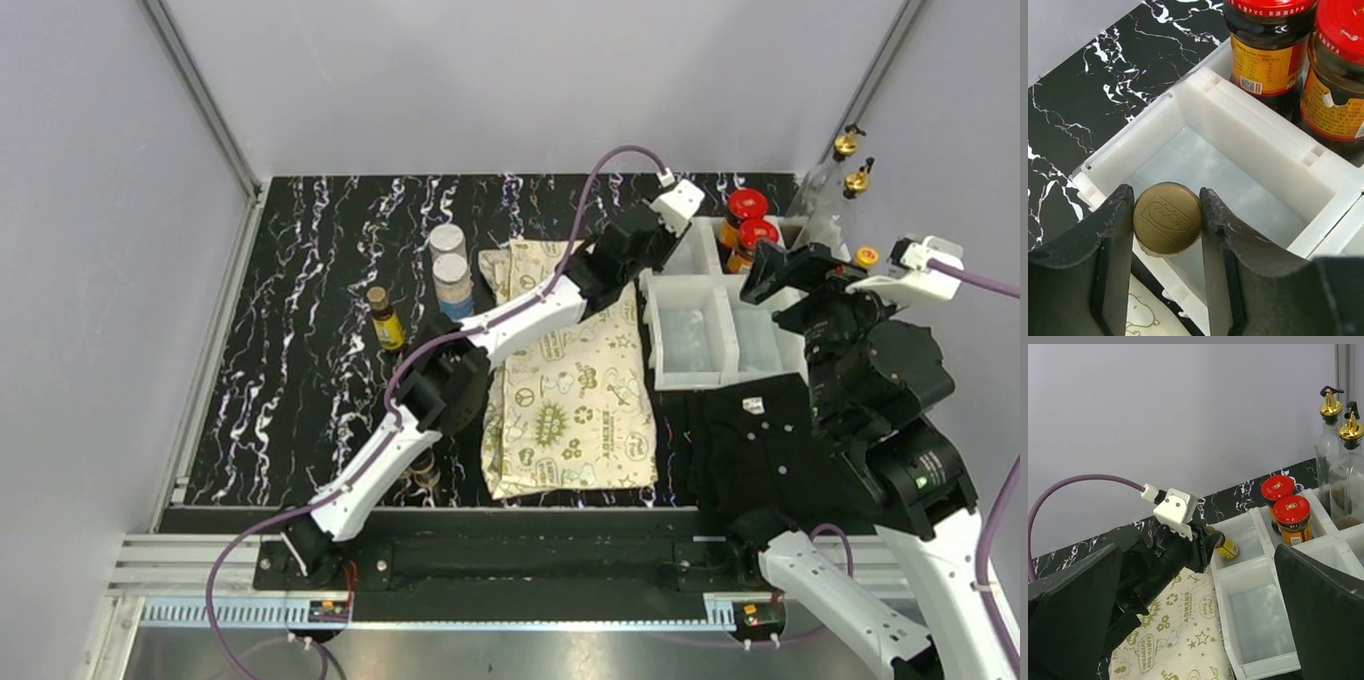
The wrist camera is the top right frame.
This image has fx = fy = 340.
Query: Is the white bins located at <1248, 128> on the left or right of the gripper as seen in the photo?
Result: Right
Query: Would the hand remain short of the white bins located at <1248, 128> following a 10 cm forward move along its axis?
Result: No
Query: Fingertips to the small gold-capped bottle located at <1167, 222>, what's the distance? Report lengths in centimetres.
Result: About 2.0 cm
